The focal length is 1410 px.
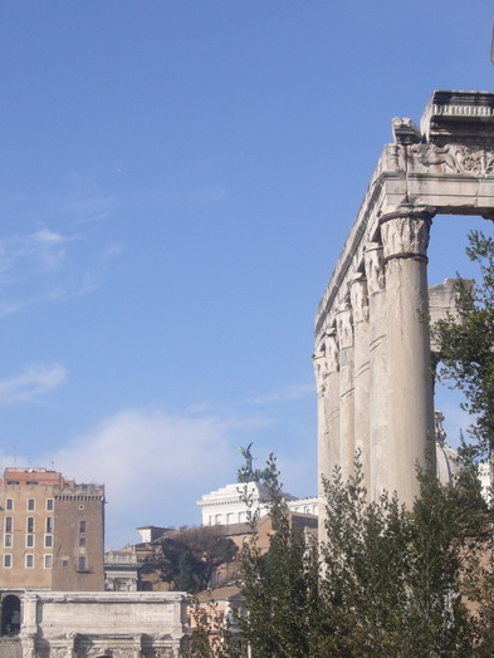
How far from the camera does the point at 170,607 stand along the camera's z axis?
73.2m

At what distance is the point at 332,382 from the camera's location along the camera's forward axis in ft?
88.0

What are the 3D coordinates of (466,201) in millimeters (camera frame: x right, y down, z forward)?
(3052, -1768, 19531)

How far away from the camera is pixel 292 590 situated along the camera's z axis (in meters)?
11.1

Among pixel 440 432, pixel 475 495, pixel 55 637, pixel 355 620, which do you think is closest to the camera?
pixel 355 620

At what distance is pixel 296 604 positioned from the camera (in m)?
11.0

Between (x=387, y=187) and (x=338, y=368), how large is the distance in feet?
23.1

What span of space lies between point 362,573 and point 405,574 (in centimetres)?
36

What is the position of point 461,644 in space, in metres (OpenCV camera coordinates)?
(1.58, 2.33, 10.28)

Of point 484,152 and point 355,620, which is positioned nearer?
point 355,620

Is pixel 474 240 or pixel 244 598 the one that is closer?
pixel 244 598

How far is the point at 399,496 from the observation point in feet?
58.8

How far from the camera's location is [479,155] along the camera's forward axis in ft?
65.2

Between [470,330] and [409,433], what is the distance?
76.3 inches

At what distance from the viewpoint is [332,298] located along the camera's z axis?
26324 millimetres

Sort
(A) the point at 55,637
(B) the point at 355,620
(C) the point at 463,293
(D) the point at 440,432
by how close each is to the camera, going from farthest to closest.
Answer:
(A) the point at 55,637
(D) the point at 440,432
(C) the point at 463,293
(B) the point at 355,620

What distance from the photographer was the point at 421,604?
420 inches

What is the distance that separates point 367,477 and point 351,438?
3250 mm

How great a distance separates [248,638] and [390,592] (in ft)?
4.17

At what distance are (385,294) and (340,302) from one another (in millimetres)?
5457

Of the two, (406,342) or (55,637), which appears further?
(55,637)

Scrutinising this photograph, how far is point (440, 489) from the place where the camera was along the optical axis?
1255cm

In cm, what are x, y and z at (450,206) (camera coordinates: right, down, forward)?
(282, -169, 1949)
